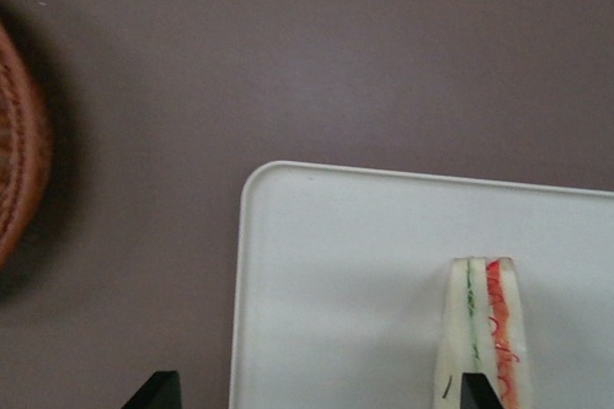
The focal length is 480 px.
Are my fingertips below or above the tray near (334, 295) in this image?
Below.
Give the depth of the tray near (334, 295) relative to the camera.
Approximately 40.0 cm.
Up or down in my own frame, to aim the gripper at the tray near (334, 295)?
Down.
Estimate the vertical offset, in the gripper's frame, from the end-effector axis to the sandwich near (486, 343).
6.1 cm down.
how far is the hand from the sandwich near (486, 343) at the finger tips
Approximately 20.8 cm.
